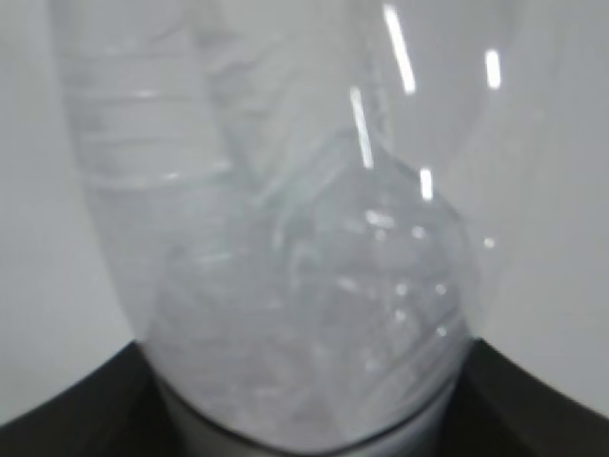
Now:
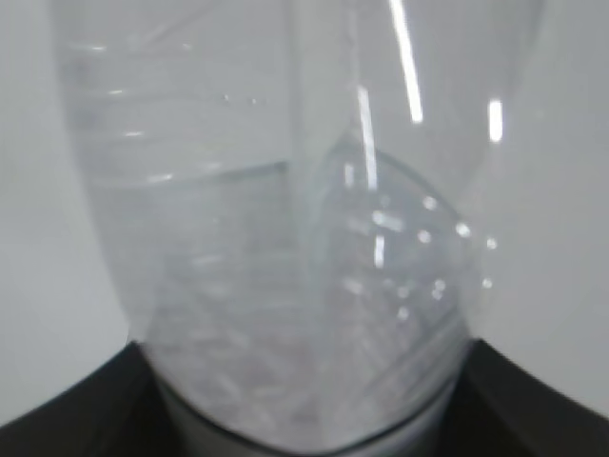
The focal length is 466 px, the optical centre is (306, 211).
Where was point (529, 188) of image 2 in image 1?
out of view
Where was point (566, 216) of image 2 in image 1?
out of view
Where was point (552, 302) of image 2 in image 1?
out of view
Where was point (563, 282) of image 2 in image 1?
out of view
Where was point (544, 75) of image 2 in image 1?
out of view
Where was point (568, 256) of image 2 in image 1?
out of view
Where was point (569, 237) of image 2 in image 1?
out of view
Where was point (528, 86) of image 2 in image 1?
out of view
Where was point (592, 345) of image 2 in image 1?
out of view
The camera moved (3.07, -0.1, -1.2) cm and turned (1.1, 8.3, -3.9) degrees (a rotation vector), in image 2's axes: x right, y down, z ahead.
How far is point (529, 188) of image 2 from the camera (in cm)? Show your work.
Same point in image 1: out of view, so can't triangulate
Depth: about 31.4 cm
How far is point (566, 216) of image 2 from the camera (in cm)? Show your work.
Same point in image 1: out of view, so can't triangulate
Depth: about 30.6 cm
